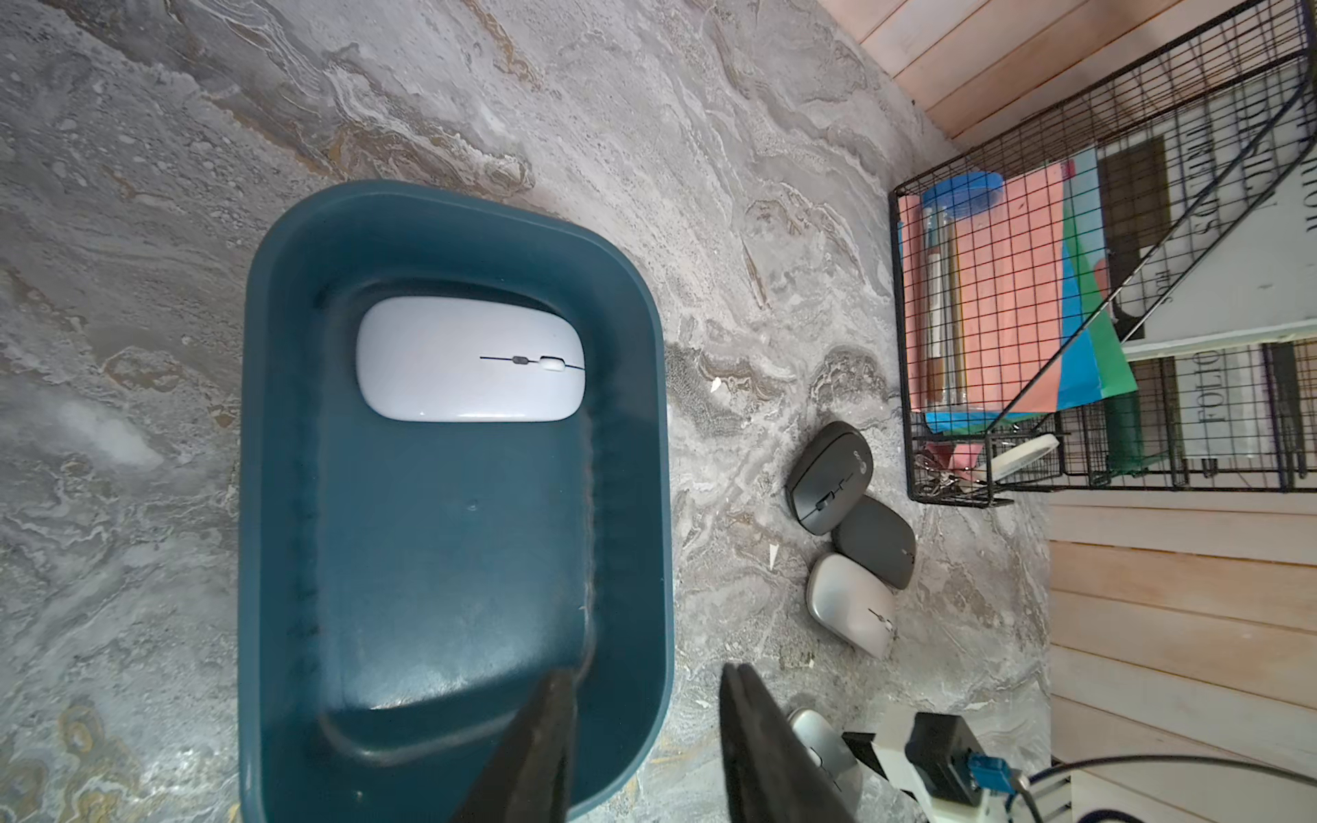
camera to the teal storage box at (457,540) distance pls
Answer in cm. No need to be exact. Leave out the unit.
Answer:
24
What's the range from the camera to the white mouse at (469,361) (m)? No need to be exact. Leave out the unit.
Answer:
0.22
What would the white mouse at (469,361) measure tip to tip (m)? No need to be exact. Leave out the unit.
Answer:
0.11
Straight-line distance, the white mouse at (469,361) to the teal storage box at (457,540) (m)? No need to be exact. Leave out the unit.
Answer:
0.09
